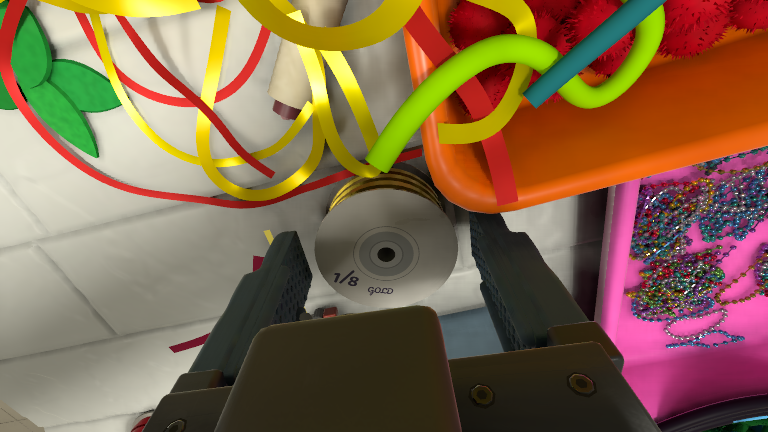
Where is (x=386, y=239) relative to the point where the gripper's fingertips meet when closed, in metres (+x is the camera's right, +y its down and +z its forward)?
(0.000, -0.002, -0.015)

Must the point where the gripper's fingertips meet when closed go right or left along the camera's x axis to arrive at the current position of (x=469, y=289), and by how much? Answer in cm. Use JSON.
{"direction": "right", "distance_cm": 5.1}

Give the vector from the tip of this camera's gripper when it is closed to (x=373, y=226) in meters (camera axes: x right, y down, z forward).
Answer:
(-0.005, -0.008, -0.018)

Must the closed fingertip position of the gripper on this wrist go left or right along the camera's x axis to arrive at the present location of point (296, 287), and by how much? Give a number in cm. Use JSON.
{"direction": "left", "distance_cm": 3.8}

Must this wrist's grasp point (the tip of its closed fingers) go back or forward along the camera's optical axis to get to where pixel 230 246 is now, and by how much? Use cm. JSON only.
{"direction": "forward", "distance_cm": 2.8}

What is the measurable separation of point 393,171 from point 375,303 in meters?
0.06

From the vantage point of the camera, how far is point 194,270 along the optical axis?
19.4 cm

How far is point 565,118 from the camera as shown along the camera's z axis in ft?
0.41

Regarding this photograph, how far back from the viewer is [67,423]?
27.2cm

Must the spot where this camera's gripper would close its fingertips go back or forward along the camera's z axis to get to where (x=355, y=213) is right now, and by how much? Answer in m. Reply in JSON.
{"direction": "back", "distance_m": 0.021}

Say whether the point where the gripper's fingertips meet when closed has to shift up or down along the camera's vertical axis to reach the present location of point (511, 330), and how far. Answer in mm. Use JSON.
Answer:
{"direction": "down", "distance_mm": 23}

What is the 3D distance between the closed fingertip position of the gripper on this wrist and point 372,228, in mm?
19

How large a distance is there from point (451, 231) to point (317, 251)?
0.192 feet

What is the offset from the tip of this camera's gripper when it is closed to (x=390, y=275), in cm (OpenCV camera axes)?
(0.2, 1.5, -0.5)

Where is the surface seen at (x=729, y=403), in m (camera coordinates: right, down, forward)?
(0.196, 0.106, 0.189)

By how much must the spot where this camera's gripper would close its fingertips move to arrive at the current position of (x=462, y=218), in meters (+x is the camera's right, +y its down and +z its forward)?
(0.041, -0.011, 0.020)

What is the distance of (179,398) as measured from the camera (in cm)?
7.3

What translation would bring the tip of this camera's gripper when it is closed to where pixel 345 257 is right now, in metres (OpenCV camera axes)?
(-0.018, 0.006, -0.010)

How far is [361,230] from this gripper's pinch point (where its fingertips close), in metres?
0.02

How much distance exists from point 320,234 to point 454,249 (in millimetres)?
58
